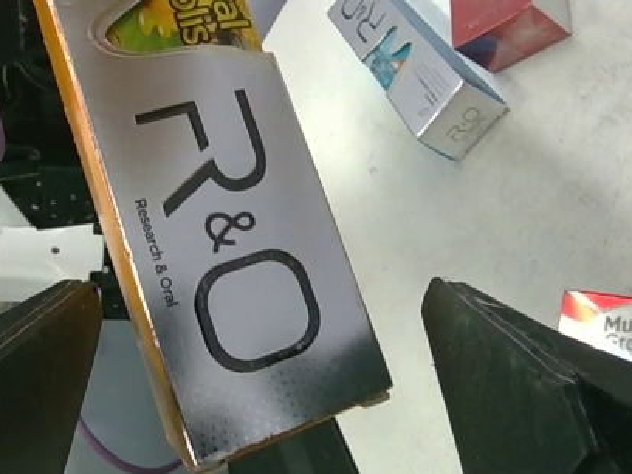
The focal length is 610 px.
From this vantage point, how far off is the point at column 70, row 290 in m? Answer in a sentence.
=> That's 0.130 m.
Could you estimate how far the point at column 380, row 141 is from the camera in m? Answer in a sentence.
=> It's roughly 0.482 m from the lens.
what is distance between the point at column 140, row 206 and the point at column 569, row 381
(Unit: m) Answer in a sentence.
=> They're about 0.085 m apart.
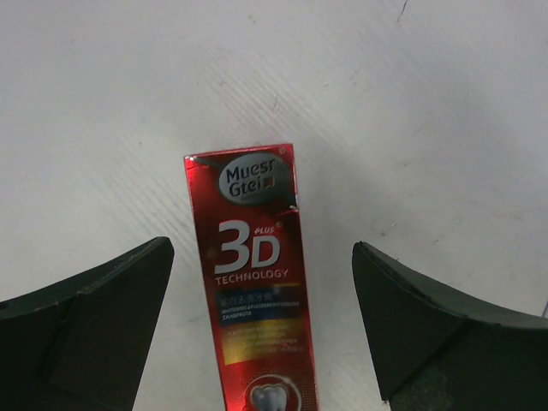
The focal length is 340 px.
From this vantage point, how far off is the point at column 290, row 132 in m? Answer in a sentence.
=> That's 0.206 m.
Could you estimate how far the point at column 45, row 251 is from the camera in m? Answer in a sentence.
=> It's roughly 0.218 m from the lens.
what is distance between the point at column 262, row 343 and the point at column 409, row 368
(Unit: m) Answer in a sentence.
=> They're about 0.111 m apart.
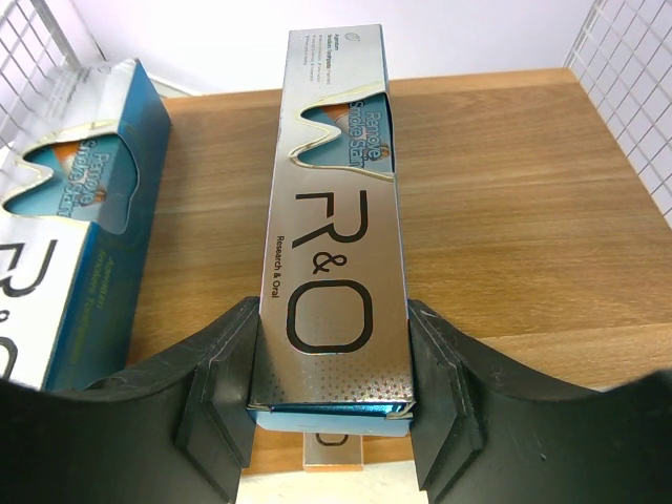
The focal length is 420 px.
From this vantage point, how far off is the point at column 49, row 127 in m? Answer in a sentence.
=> That's 0.181 m.
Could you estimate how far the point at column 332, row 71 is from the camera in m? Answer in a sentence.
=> It's roughly 0.190 m from the lens.
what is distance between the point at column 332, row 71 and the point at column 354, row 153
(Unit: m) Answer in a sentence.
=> They're about 0.054 m apart.
